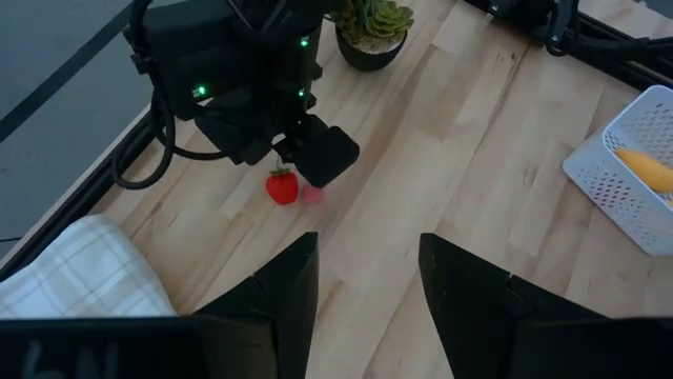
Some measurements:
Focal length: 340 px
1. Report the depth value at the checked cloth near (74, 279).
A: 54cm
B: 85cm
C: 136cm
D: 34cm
D
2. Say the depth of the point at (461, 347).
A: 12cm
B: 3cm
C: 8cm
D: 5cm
C
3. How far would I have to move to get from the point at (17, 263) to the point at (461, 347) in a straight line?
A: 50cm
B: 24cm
A
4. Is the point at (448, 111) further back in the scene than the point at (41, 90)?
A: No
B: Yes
A
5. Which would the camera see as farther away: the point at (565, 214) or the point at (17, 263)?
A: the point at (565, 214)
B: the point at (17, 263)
A
